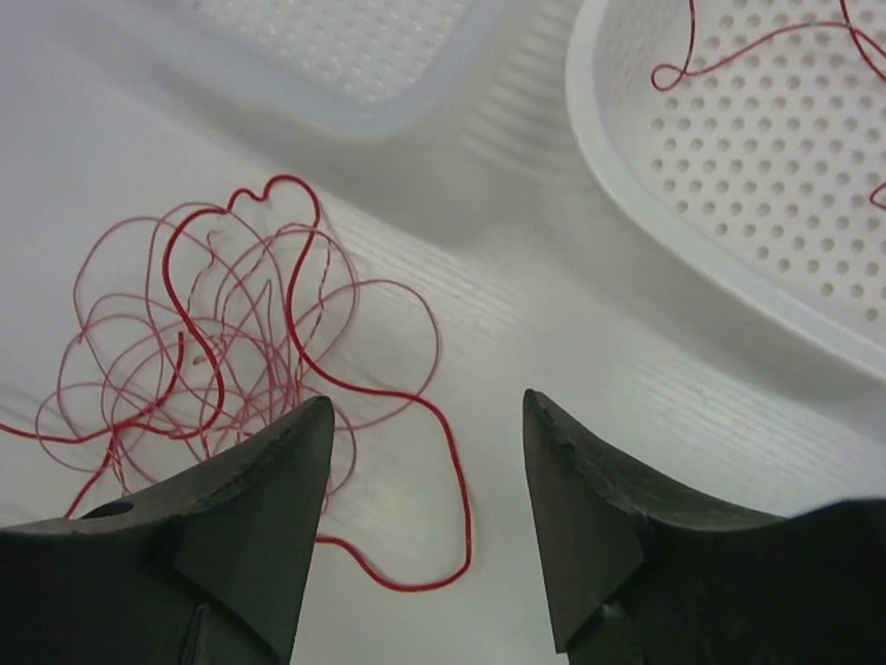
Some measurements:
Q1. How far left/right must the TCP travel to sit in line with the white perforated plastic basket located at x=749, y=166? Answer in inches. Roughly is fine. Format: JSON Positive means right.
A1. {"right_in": 6}

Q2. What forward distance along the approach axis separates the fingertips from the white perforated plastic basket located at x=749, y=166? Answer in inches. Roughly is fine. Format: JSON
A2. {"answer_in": 6}

